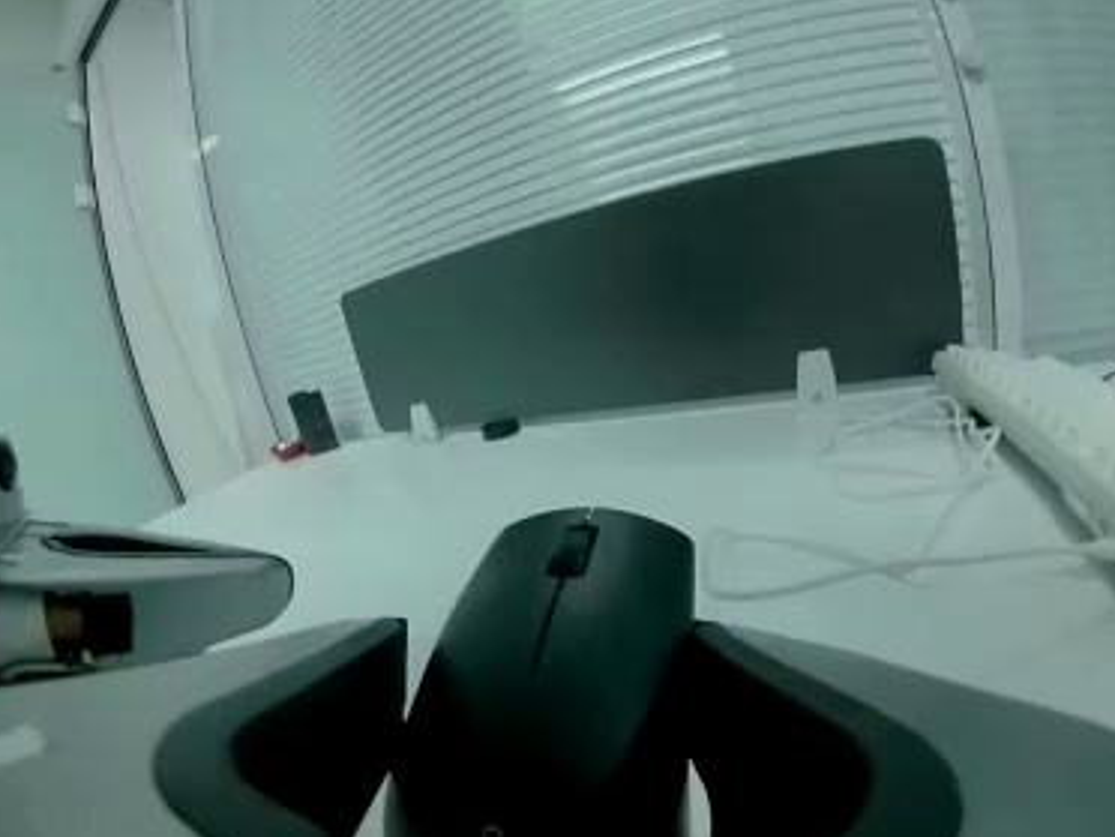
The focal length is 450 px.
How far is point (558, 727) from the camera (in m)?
0.081
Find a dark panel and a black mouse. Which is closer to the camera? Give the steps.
Dark panel: pixel (675, 298), depth ≈ 46.4 cm
Black mouse: pixel (547, 751), depth ≈ 7.8 cm
Depths: 7.8 < 46.4
Answer: black mouse
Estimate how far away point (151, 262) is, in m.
1.220
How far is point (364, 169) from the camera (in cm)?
60.0
